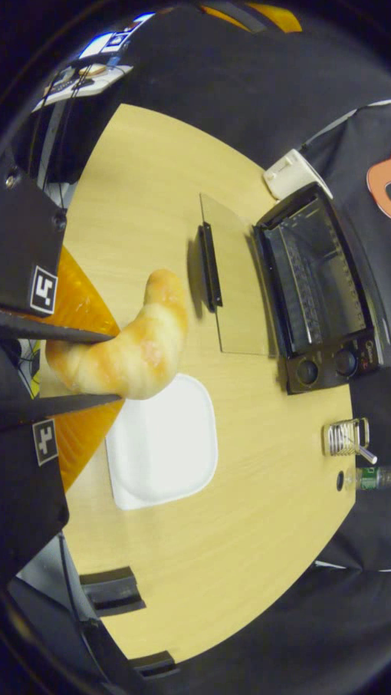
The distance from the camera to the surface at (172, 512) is 24.1 cm.
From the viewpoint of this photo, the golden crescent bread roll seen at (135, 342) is 13.0 cm away.
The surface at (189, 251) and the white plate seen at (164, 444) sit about 28.3 cm from each other.
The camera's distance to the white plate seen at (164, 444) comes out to 26.2 cm.
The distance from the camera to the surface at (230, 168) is 53.4 cm.
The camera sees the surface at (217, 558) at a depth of 24.3 cm.
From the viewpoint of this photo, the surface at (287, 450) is 38.0 cm away.
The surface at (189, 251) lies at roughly 36.8 cm from the camera.
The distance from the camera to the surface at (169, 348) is 13.8 cm.
